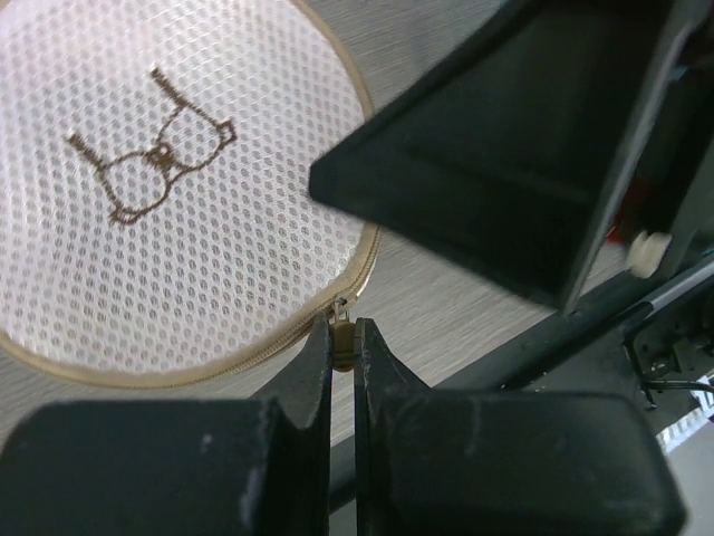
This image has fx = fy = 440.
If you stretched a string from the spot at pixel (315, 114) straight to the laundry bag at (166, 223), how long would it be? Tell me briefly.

Looks like 66 mm.

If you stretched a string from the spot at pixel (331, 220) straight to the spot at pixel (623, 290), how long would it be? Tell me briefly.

Looks like 323 mm.

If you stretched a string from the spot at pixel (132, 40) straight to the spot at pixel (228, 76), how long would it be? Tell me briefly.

Looks like 35 mm.

